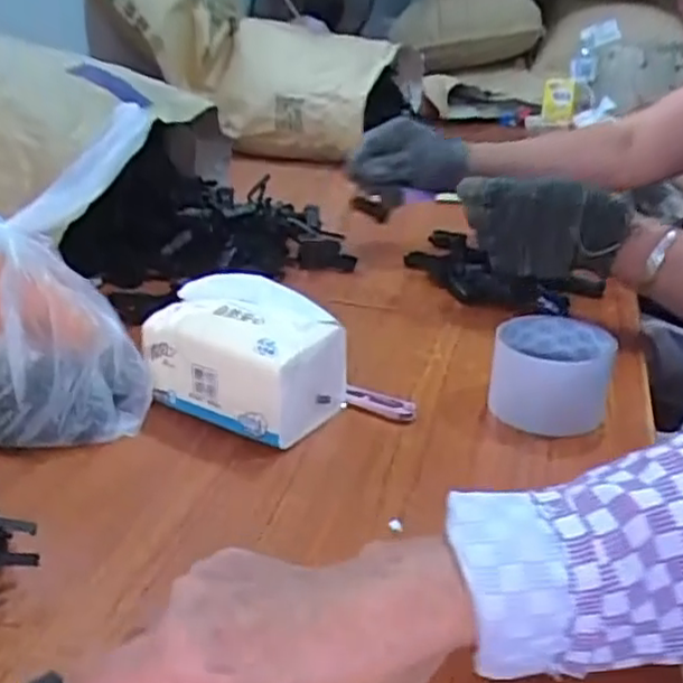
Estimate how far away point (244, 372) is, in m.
0.537
